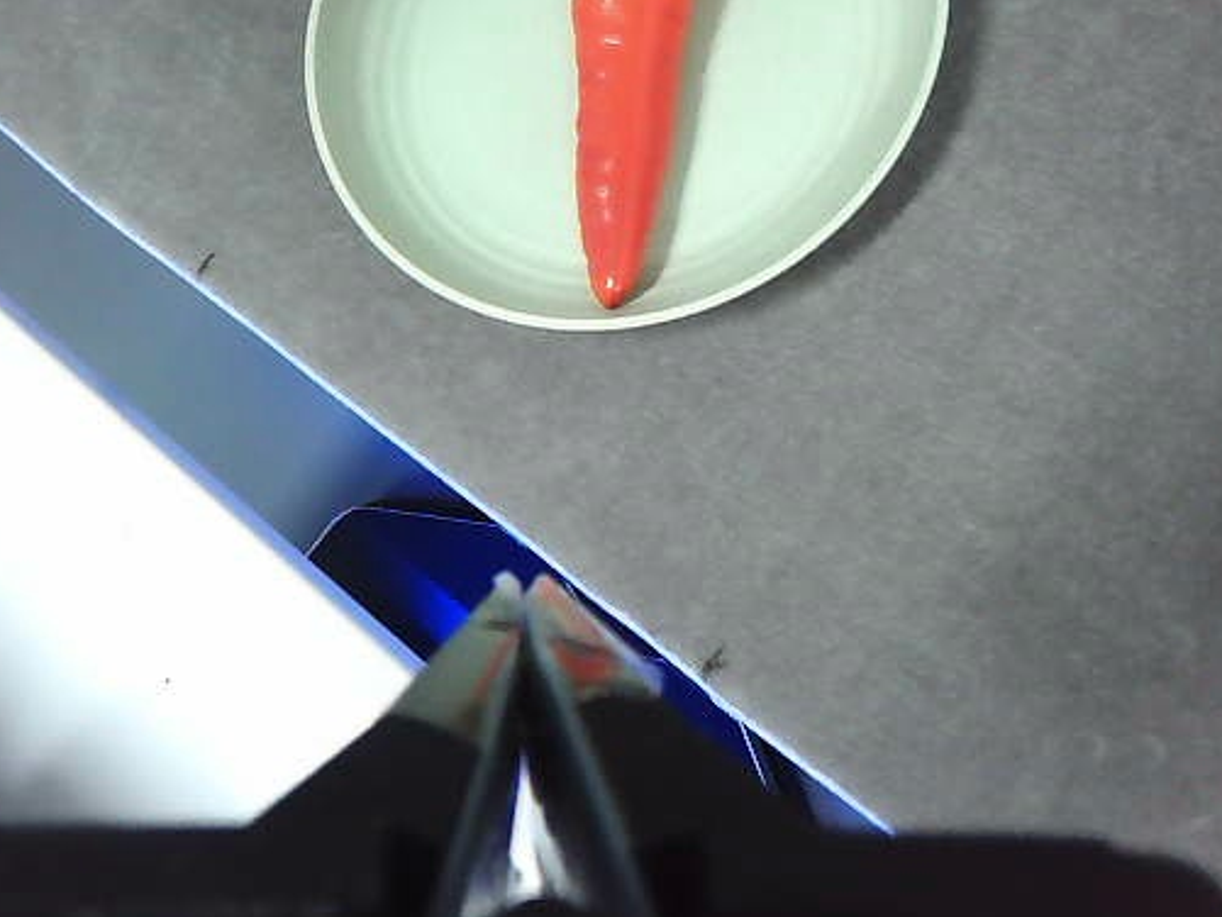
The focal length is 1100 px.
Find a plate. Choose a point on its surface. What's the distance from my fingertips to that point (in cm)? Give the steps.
Where the fingertips would meet: pixel (526, 613), depth ≈ 13.4 cm
Plate: pixel (440, 25), depth ≈ 37.8 cm
Ahead = object depth - fingertip depth = 37.8 - 13.4 = 24.4 cm
Right of the fingertips ≈ -3.0 cm
Down from the fingertips ≈ -15.5 cm
Straight-line distance = √(ahead² + right² + down²) = √(24.4² + (-3.0)² + (-15.5)²) = 29.1 cm
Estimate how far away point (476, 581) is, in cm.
96.6
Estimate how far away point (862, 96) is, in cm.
33.2
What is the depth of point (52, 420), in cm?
39.9
